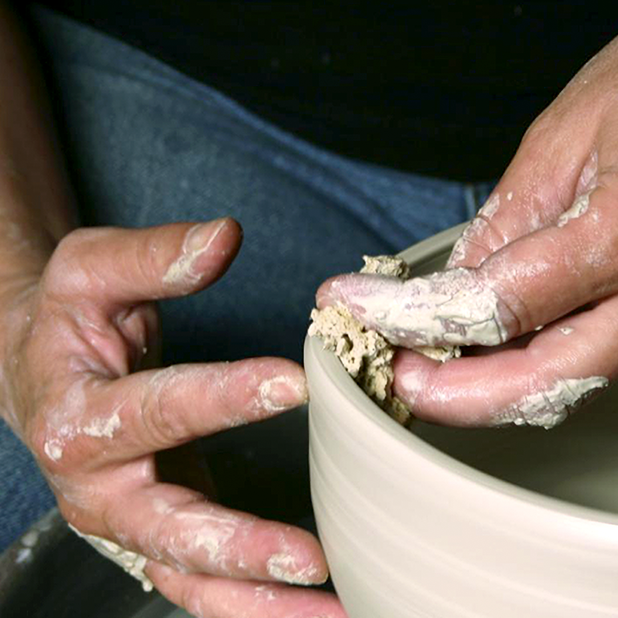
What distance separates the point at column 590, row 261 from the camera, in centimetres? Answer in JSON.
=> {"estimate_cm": 46.5}
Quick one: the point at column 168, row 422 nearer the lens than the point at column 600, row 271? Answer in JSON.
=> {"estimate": false}
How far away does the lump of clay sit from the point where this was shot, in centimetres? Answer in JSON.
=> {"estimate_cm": 48.8}
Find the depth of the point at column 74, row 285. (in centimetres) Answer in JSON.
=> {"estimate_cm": 57.6}
